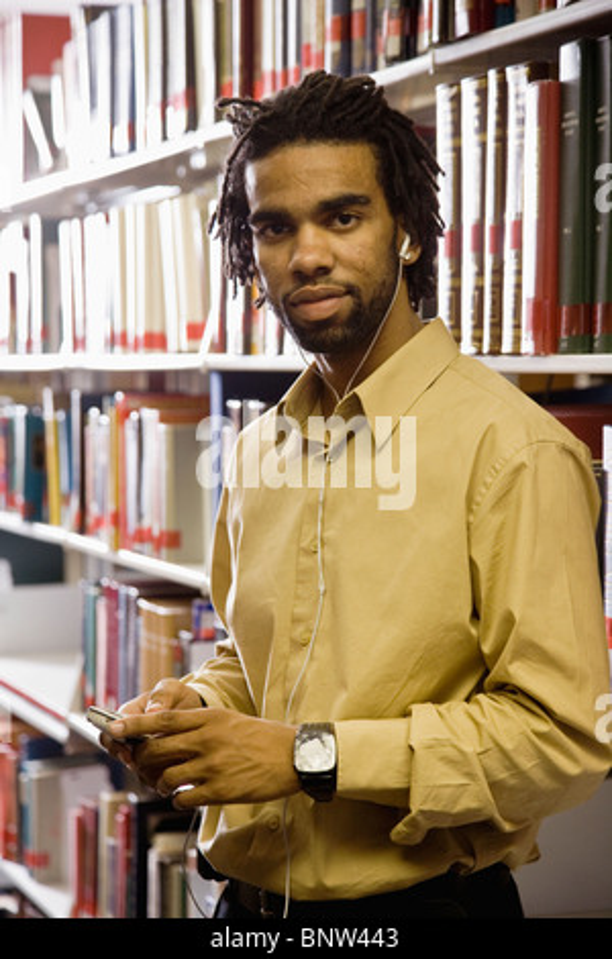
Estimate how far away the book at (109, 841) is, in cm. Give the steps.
Opposite edges: (113, 791), (103, 917)
True size ≈ 26.6 cm
Size in pixels = sqrt((113 - 103)^2 + (917 - 791)^2) = 126 px
Focal length ≈ 1270 px
Depth = focal length * true size / size in pixels = 1270 * 26.6 / 126 = 268.1 cm
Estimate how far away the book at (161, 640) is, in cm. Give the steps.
Opposite edges: (144, 599), (144, 692)
True size ≈ 17.7 cm
Size in pixels = 692 - 599 = 93 px
Depth = focal length * true size / size in pixels = 1270 * 17.7 / 93 = 241.7 cm
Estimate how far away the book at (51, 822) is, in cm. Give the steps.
Opposite edges: (64, 758), (64, 886)
True size ≈ 30.4 cm
Size in pixels = 886 - 758 = 128 px
Depth = focal length * true size / size in pixels = 1270 * 30.4 / 128 = 301.6 cm
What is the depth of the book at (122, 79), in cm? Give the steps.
Opposite edges: (123, 4), (122, 154)
True size ≈ 28.8 cm
Size in pixels = sqrt((123 - 122)^2 + (154 - 4)^2) = 150 px
Depth = focal length * true size / size in pixels = 1270 * 28.8 / 150 = 243.8 cm
